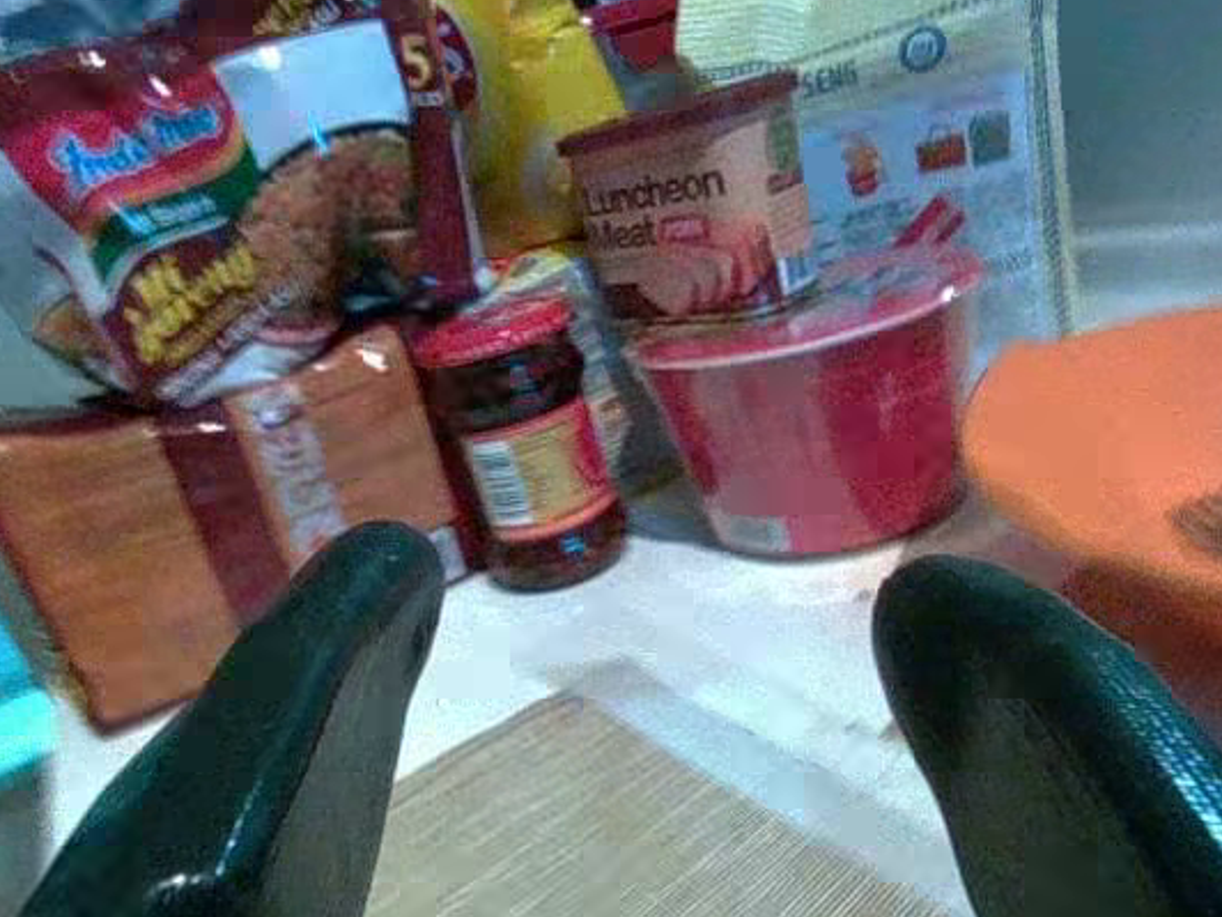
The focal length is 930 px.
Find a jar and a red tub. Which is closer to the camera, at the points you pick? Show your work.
Jar: at (504, 364), depth ≈ 33.9 cm
Red tub: at (809, 417), depth ≈ 30.6 cm
Depths: 30.6 < 33.9
Closer to the camera: red tub
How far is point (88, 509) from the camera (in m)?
0.33
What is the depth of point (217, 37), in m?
0.32
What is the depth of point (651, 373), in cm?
32.8
